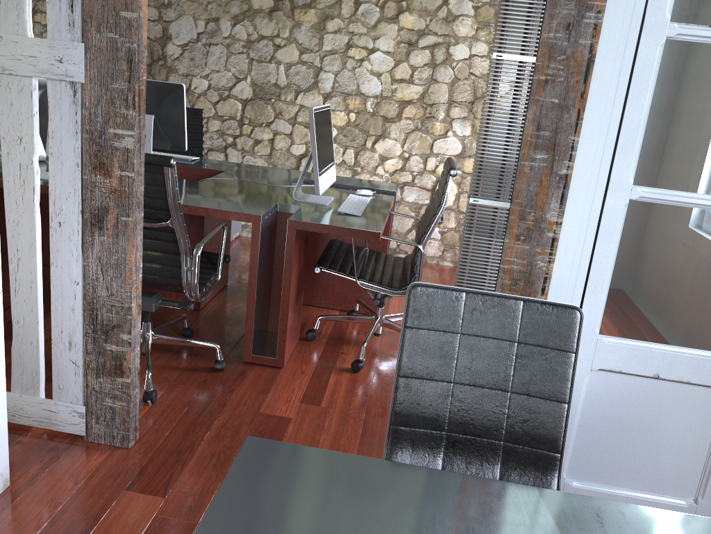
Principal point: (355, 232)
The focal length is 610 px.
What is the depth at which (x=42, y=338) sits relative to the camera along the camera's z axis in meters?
2.18

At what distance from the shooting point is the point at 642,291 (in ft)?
5.83

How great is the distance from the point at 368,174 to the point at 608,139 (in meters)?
3.17

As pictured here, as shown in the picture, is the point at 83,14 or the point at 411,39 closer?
the point at 83,14

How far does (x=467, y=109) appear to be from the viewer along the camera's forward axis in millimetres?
4566

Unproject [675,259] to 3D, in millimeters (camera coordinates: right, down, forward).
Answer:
(908, 77, 1741)

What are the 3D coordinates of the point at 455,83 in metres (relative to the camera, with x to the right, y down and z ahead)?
(0.74, -1.10, 4.54)

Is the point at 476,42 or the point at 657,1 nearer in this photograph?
the point at 657,1

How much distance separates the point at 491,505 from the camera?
1.14 metres

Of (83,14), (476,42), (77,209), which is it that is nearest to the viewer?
(83,14)

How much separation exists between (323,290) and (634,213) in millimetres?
2242

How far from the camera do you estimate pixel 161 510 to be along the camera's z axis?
1.95m

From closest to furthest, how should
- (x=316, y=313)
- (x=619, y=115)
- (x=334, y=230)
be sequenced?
(x=619, y=115), (x=334, y=230), (x=316, y=313)

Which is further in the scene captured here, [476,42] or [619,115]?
[476,42]

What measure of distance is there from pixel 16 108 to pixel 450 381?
5.24 ft

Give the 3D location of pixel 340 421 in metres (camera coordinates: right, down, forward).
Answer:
(-0.06, 0.78, 2.56)

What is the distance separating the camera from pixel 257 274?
9.31ft

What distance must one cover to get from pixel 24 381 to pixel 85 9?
1321 millimetres

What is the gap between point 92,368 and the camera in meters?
2.16

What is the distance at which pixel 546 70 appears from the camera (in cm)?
165

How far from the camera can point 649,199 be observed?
171 centimetres

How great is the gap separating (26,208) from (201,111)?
2436mm

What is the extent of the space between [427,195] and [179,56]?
2201 mm
